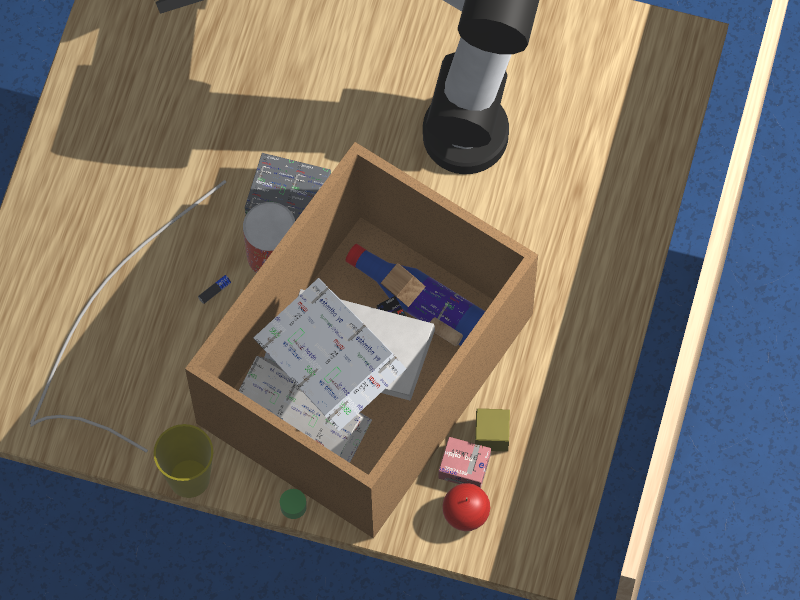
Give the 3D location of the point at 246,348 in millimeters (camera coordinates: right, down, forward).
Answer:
(-213, 67, 4190)

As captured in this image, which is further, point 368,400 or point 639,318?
point 639,318

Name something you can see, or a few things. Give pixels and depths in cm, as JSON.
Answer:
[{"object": "battery", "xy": [214, 289], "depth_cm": 429.1}]

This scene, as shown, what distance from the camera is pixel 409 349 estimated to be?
13.508 feet

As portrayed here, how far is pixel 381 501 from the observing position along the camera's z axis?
4072mm

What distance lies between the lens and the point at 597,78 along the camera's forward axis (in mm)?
4425

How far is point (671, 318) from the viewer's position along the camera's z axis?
5252 mm

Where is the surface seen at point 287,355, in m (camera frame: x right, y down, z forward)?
(-0.151, 0.075, 4.070)

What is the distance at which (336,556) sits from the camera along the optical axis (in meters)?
5.097

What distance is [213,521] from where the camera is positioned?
16.801ft

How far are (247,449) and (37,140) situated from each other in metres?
0.581

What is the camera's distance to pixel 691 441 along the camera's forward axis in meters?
5.168

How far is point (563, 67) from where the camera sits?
443.2cm

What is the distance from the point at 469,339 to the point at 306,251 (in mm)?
292

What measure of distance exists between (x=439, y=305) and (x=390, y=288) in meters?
0.123

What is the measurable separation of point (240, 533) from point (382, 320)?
3.508 feet

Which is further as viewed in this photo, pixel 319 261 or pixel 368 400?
pixel 319 261
